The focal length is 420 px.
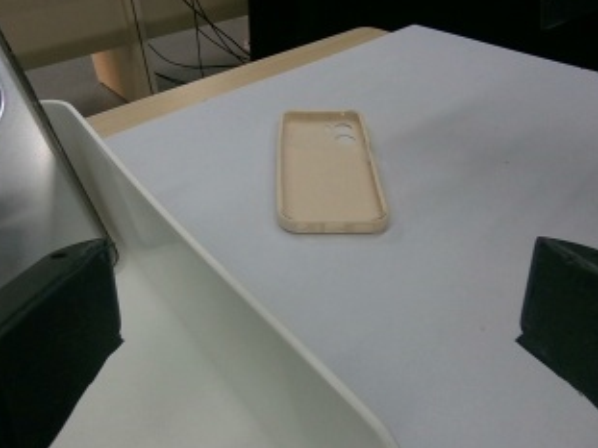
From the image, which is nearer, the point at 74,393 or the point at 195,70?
the point at 74,393

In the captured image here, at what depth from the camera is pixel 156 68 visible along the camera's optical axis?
209.4 centimetres

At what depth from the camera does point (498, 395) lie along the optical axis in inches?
8.42

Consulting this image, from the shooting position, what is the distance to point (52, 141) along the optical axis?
0.808ft

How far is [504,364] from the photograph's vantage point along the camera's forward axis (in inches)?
8.94

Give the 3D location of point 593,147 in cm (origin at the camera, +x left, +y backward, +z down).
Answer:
(-27.4, -39.5, -7.2)

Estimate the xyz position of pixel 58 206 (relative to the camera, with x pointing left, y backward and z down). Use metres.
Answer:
(0.148, -0.252, -0.011)

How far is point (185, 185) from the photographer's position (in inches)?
13.45

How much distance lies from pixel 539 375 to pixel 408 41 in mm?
511

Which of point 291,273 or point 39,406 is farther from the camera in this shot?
point 291,273

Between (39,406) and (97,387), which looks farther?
(97,387)

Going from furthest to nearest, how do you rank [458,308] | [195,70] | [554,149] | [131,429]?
[195,70], [554,149], [458,308], [131,429]

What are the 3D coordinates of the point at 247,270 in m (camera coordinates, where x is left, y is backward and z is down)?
(0.034, -0.273, 0.030)

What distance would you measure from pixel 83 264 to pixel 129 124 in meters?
0.426

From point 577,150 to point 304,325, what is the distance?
319 mm

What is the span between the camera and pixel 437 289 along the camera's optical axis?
10.45 inches

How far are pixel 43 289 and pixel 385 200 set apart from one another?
0.945 ft

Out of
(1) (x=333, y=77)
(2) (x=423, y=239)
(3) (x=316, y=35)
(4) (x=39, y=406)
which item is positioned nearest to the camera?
(4) (x=39, y=406)

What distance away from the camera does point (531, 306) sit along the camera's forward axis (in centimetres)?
8.9

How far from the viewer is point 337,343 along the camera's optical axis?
0.767ft

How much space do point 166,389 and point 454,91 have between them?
1.423ft

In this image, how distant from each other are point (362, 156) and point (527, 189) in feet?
0.454

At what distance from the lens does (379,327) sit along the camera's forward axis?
24.3 cm
